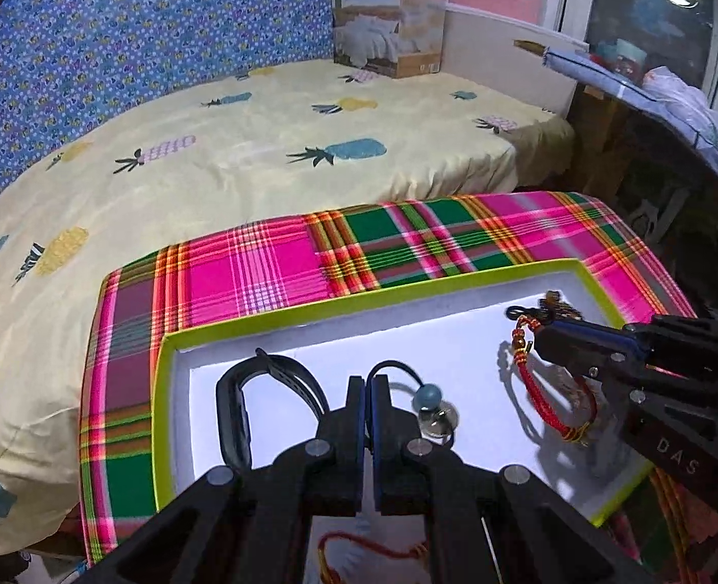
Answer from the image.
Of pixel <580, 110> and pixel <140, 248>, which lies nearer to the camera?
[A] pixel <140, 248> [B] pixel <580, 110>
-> A
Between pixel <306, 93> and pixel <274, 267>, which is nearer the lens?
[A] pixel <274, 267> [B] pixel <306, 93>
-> A
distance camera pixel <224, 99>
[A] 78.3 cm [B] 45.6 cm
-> A
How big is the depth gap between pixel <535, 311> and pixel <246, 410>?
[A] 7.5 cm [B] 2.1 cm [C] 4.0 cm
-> C
